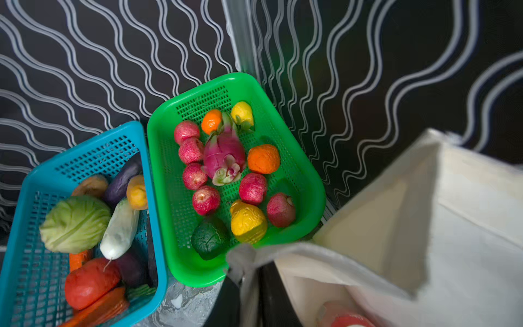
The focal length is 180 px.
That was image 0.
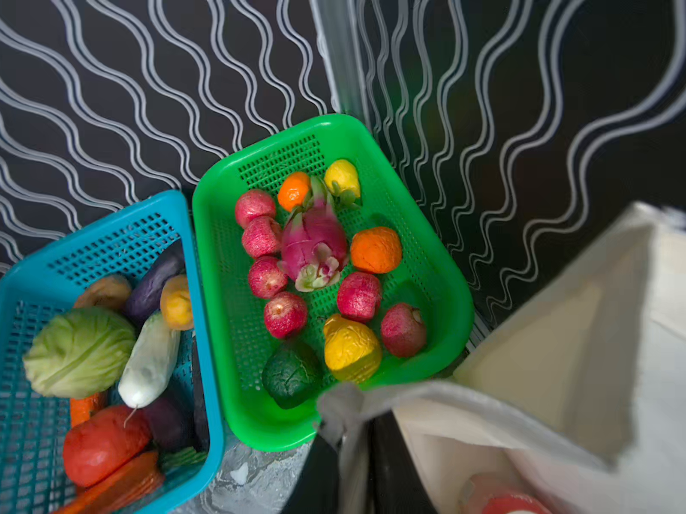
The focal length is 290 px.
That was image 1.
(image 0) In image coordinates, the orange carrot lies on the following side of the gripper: left.
